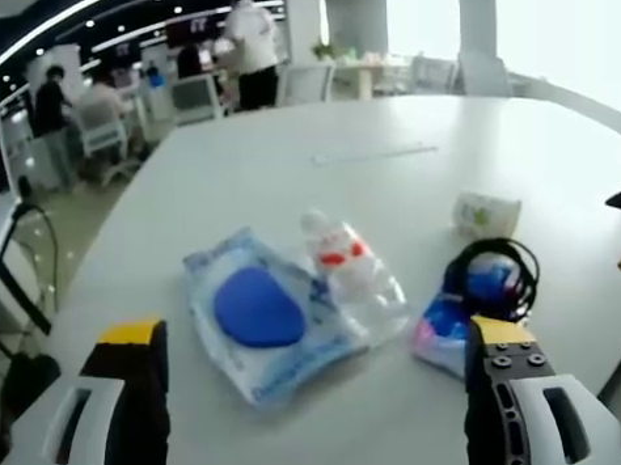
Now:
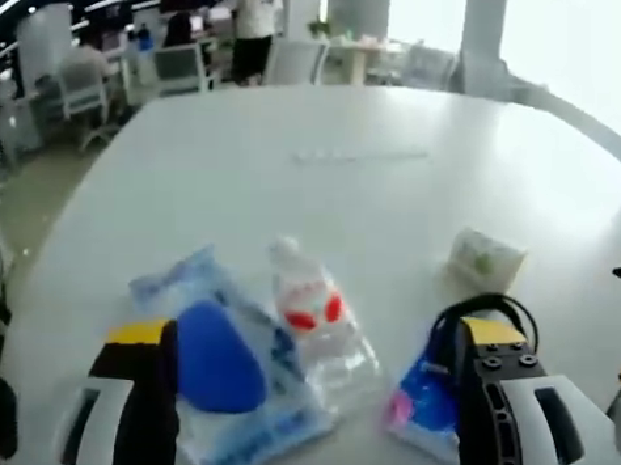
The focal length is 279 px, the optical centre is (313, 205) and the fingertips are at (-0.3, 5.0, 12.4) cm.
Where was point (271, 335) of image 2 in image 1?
[309, 285]
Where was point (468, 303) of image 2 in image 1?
[475, 247]
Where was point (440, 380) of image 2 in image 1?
[457, 307]
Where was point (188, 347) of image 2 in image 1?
[237, 300]
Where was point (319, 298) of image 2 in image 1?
[345, 243]
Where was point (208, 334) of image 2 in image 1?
[254, 289]
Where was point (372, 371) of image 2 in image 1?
[397, 304]
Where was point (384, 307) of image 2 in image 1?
[403, 260]
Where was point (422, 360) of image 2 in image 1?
[440, 294]
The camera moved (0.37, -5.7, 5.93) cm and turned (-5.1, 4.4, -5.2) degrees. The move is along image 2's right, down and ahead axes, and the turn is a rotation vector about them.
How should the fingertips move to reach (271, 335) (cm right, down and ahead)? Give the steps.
In image 1: (309, 285)
Lens distortion: too large to triangulate
Depth by eye ~ 21.8 cm
Right of the camera ~ -3.6 cm
Down from the camera ~ 11.2 cm
Offset = (right, down, depth) - fingertips = (-3.6, 11.2, 21.8) - (-0.3, 5.0, 12.4) = (-3.3, 6.2, 9.4) cm
Is that point where the fingertips would close? no
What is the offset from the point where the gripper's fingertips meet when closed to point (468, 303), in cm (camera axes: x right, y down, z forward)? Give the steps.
In image 1: (475, 247)
Lens distortion: too large to triangulate
Depth by eye ~ 22.6 cm
Right of the camera ~ 14.9 cm
Down from the camera ~ 9.4 cm
Offset = (right, down, depth) - fingertips = (14.9, 9.4, 22.6) - (-0.3, 5.0, 12.4) = (15.2, 4.4, 10.2) cm
Is that point where the fingertips would close? no
